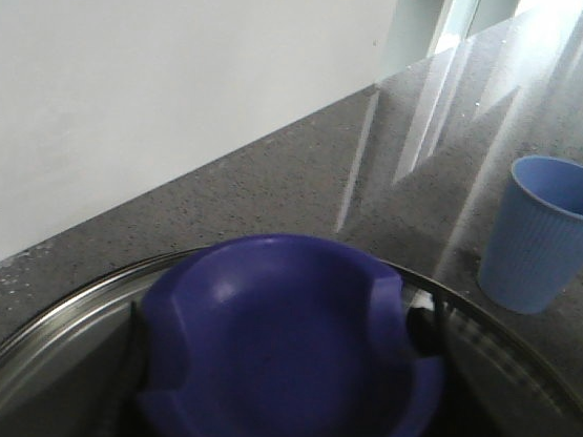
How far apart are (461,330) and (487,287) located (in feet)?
1.142

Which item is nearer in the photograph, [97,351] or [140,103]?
[97,351]

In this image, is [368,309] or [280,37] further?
[280,37]

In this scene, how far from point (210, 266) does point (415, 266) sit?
0.354m

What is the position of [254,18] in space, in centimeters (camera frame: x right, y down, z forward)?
(-3.0, -16.5, 42.1)

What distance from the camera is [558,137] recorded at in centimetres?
71.6

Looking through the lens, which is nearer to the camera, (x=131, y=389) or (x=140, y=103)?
(x=131, y=389)

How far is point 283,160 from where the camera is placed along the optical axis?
536 millimetres

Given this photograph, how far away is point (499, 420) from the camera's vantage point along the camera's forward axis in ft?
0.285

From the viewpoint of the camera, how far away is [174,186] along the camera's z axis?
0.465 m

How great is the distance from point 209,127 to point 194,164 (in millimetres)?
38

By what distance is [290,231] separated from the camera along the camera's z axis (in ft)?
1.471

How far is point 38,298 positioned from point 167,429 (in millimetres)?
297

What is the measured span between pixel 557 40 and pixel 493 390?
1256 millimetres

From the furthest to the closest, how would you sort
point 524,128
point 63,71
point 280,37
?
point 524,128 > point 280,37 > point 63,71

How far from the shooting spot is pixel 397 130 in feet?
2.100

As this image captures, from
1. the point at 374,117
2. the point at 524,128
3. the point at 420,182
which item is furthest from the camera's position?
the point at 524,128

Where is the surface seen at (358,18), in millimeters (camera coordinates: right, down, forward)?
(74, -220, 561)

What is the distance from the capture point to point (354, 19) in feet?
1.823

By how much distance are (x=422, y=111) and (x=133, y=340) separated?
65.6 cm

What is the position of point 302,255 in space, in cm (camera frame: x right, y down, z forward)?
(0.2, 0.9, 12.0)

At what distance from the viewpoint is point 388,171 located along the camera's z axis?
0.561m

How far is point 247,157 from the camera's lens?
20.77 inches
